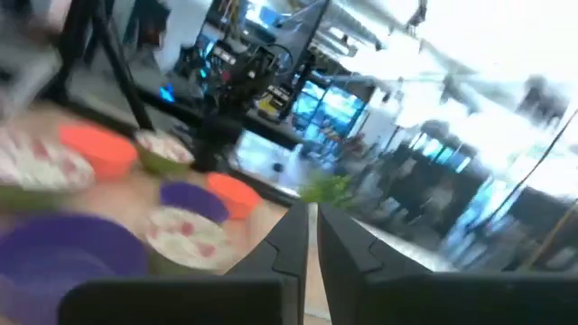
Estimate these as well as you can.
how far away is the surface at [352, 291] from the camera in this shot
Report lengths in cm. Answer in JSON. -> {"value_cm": 7.0}
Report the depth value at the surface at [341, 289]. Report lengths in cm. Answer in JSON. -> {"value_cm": 7.8}
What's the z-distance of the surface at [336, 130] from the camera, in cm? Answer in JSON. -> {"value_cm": 370.5}
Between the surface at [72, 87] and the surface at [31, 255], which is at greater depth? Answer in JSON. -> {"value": "surface at [72, 87]"}
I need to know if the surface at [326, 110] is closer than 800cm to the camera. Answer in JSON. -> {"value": true}
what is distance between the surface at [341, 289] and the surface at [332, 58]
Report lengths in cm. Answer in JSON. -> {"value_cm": 383.4}
